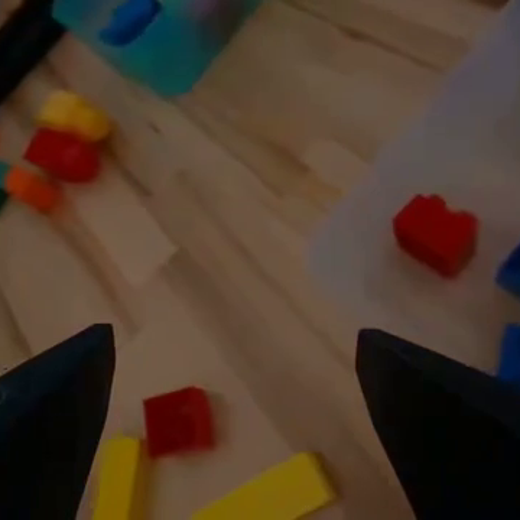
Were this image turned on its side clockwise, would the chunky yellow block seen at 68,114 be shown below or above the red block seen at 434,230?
Above
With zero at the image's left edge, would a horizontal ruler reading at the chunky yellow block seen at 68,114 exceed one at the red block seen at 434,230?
No
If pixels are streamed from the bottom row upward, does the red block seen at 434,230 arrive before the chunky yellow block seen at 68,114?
Yes
